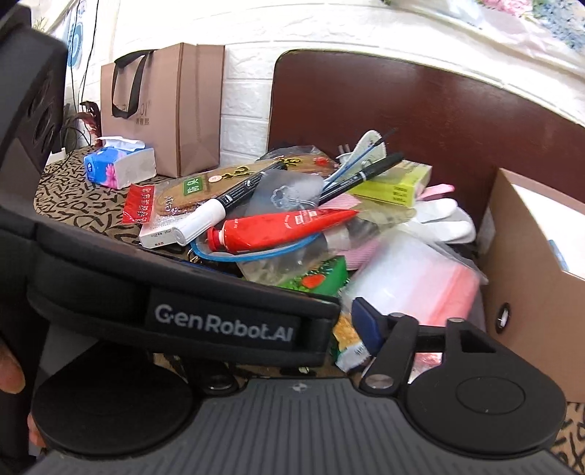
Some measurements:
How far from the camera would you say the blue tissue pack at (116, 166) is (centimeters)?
About 38.4 cm
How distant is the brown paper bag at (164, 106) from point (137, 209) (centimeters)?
About 24.4 cm
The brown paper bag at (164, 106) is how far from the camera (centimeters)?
About 40.3 cm
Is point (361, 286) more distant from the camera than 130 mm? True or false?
True
